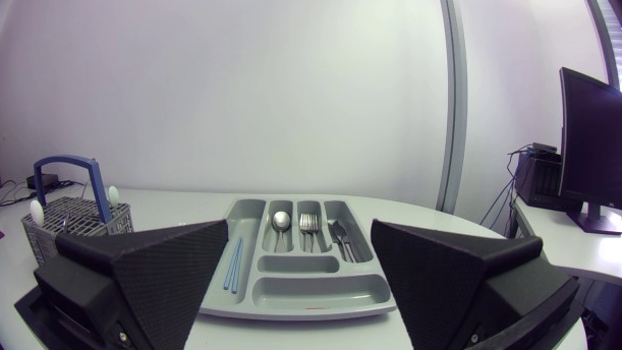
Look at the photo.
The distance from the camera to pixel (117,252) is 1.4 in.
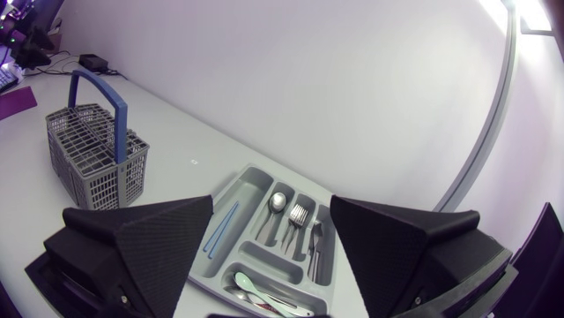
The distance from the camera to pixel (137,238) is 1.7 in.
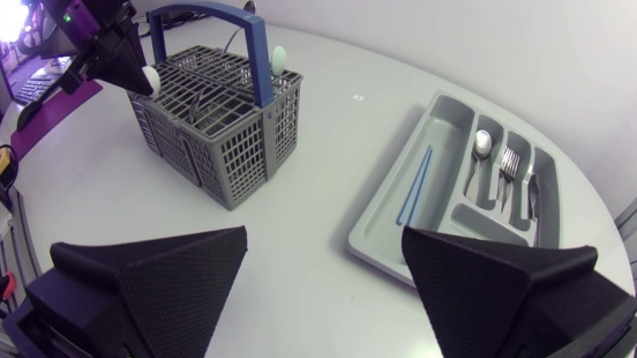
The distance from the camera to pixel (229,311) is 9.1 in.
